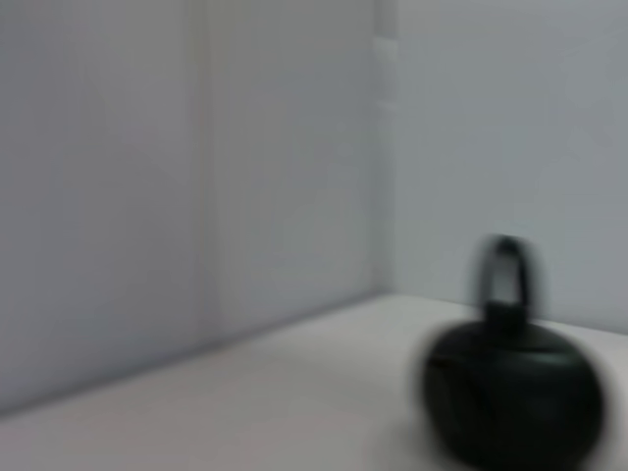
the spot at pixel [220, 189] depth (millimeters):
641
proximity winner the spot at pixel [400, 400] vs the teapot near [510, 397]:
teapot near [510, 397]
direct distance the teapot near [510, 397]–the spot at pixel [187, 452] (millimeters):
218
the spot at pixel [187, 452] camera distance (millimeters):
415
the spot at pixel [446, 73] distance to camera (millimeters):
880
the spot at pixel [543, 152] depth (from camera) (millimeters):
822
sensor-to-spot at pixel [546, 183] distance (millimeters):
825
range to the spot at pixel [366, 124] (millimeters):
899
